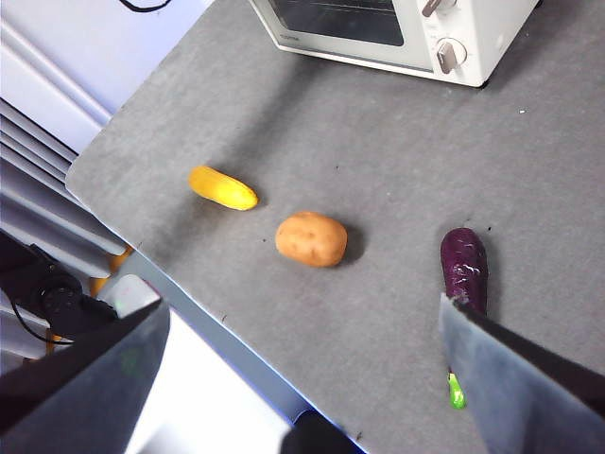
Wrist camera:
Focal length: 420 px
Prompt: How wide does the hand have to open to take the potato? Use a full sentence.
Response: The real-world width of the potato is close to 6.0 cm.

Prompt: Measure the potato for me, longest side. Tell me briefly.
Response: At its longest, the potato measures roughly 8.5 cm.

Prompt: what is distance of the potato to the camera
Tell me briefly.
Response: The depth of the potato is 47.5 cm.

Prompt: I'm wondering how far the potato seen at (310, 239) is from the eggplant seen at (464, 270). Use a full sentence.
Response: Taking depth into account, the eggplant and the potato are 16.4 cm apart.

